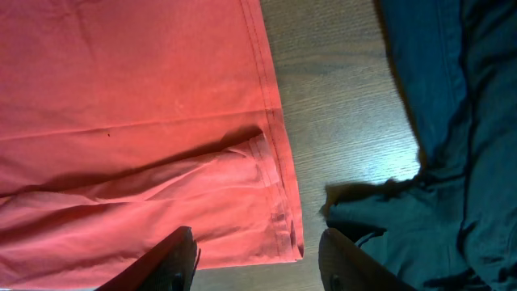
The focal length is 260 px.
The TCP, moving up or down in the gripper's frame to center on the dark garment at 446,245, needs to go 13.3 centimeters down.
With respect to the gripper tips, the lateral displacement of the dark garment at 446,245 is 19.4 centimeters to the right.
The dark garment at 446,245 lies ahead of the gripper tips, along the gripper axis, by 12.9 centimeters.
